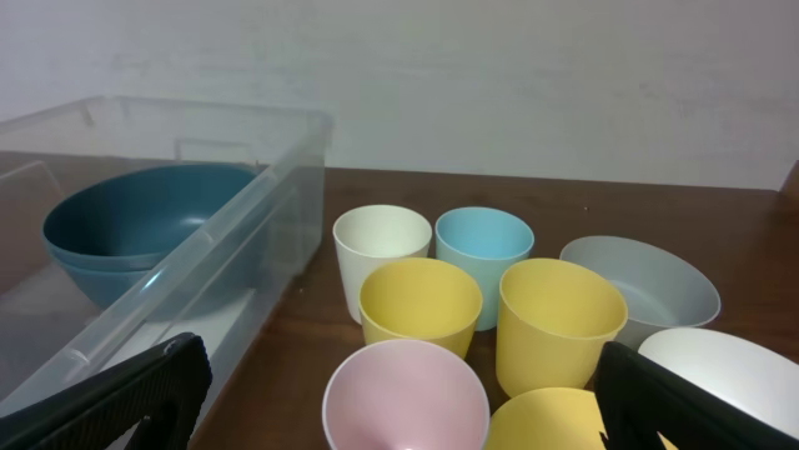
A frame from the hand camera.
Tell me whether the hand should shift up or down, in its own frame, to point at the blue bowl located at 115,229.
Down.
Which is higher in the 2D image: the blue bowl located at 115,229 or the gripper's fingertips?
The blue bowl located at 115,229.
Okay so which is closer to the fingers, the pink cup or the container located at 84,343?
The container.
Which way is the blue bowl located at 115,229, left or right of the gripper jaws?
Left.
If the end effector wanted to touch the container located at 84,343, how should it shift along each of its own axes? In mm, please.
108 mm left, then 24 mm down, then 36 mm forward.
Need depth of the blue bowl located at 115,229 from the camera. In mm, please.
About 360 mm.
